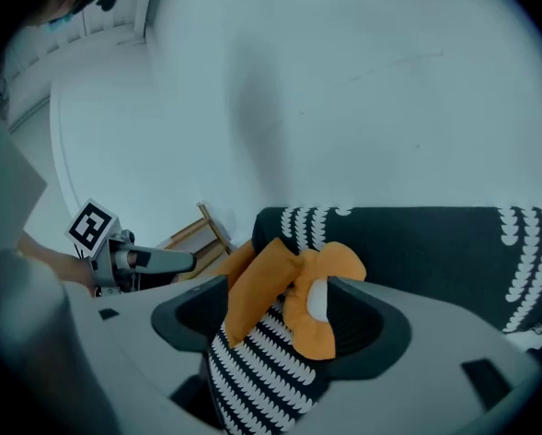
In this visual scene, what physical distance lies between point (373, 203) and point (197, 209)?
119.2cm

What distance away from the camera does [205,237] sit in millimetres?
1157

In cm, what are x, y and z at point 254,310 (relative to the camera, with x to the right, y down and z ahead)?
(-5.2, 28.2, 38.4)

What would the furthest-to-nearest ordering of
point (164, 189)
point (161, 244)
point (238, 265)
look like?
point (164, 189)
point (161, 244)
point (238, 265)

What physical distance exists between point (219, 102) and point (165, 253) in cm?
66.8

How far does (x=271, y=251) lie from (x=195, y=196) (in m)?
0.936

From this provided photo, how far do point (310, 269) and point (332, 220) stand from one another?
5.99 inches

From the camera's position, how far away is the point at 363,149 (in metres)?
0.259

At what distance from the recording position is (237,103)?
434 millimetres

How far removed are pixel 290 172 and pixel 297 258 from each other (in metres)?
0.278

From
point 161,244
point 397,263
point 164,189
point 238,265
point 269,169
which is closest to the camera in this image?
point 397,263

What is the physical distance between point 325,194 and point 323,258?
18.6 cm

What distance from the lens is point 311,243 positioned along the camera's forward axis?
434 mm

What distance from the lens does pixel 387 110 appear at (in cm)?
17.8

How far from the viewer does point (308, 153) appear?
0.367m

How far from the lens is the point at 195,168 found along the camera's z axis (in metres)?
1.057

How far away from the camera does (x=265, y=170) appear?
53.4cm

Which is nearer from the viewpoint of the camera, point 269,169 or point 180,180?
point 269,169

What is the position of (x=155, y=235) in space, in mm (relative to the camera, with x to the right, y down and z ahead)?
(-897, 153, 916)

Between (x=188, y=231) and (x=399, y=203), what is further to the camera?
(x=188, y=231)

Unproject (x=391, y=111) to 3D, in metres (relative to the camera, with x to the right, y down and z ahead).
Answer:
(0.239, -0.206, 0.175)

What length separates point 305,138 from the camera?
0.348 m
